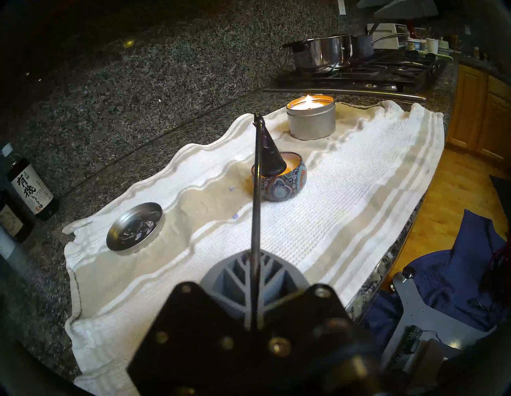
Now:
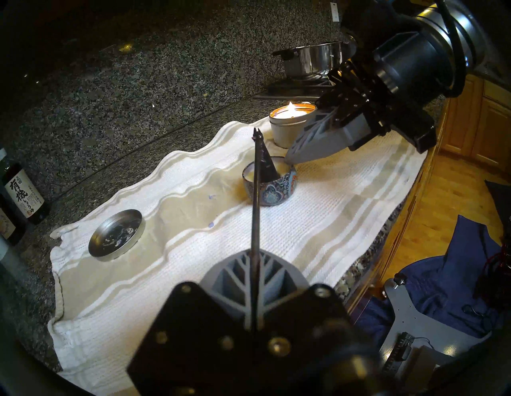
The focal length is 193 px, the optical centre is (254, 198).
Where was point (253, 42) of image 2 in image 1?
[261, 34]
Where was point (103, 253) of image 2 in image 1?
[123, 247]
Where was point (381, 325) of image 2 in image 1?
[390, 318]
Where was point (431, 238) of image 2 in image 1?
[437, 232]
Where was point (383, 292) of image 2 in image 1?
[392, 286]
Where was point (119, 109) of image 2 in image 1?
[129, 103]
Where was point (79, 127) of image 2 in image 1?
[88, 121]
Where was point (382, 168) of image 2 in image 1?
[404, 159]
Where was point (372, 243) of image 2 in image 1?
[400, 233]
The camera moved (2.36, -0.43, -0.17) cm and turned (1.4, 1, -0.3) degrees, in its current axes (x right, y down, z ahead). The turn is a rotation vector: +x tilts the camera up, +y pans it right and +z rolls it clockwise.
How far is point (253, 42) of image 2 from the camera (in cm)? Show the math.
In image 1: (261, 34)
Lens distortion: too large to triangulate
Depth ≈ 65.6 cm
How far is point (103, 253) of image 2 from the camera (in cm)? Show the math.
In image 1: (123, 247)
Lens distortion: too large to triangulate
Depth ≈ 21.3 cm
